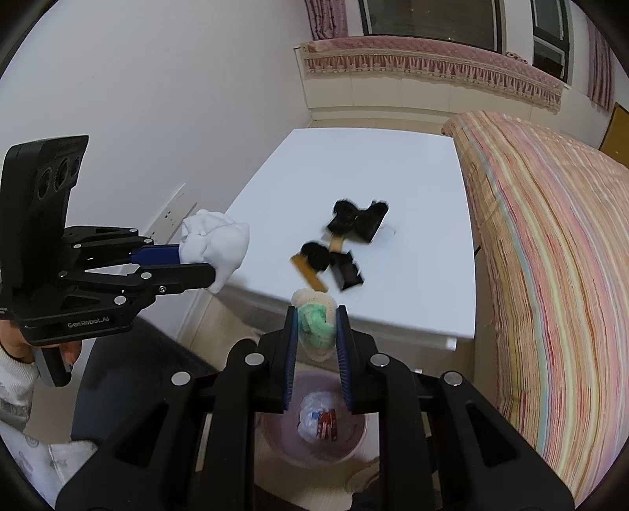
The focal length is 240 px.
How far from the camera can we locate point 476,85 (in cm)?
101.8

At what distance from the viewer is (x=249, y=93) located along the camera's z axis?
0.898 metres

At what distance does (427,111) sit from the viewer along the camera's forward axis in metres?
1.348

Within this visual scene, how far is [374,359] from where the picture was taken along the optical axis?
78 mm

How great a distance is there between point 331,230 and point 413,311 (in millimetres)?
119

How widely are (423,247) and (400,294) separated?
65 mm

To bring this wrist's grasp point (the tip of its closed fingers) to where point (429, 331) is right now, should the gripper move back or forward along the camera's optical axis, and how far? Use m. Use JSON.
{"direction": "forward", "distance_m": 0.070}

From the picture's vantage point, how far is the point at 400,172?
1.109ft

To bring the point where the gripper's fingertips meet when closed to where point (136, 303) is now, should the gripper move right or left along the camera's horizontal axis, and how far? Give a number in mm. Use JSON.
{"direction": "left", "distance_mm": 98}

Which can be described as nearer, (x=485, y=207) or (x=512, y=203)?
(x=512, y=203)

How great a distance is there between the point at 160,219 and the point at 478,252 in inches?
33.95

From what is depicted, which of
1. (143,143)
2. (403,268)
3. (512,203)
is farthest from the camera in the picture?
(143,143)

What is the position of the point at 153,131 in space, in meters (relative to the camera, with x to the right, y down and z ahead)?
(-0.464, -0.357, 0.514)

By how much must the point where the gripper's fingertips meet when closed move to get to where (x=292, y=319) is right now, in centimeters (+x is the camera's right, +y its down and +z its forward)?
(-1.1, -0.7, -2.2)

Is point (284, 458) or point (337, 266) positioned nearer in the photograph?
point (337, 266)

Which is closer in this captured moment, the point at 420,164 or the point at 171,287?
the point at 171,287

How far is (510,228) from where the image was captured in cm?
36.9

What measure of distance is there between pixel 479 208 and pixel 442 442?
588 mm

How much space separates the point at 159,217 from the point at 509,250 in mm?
866

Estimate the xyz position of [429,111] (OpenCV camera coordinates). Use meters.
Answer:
(0.802, -1.009, 1.338)

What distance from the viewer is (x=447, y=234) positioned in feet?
0.839

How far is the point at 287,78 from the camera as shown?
120.2 cm

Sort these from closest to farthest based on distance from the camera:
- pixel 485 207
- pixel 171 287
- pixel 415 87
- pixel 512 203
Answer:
1. pixel 171 287
2. pixel 512 203
3. pixel 485 207
4. pixel 415 87

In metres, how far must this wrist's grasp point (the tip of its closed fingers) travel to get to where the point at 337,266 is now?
0.120

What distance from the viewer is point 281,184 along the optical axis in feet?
1.213

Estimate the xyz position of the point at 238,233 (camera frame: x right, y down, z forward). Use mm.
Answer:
(-52, -15, 159)

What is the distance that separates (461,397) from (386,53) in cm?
170.0
